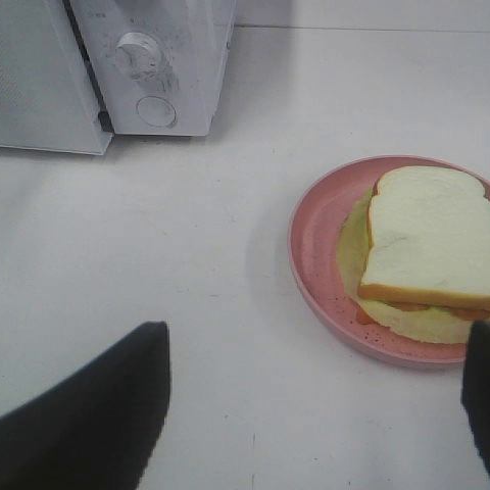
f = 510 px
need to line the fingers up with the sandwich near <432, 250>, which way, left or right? Right
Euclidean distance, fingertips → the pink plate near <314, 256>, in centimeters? 31.3 centimeters
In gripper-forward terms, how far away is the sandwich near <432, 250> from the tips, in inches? 9.9 inches
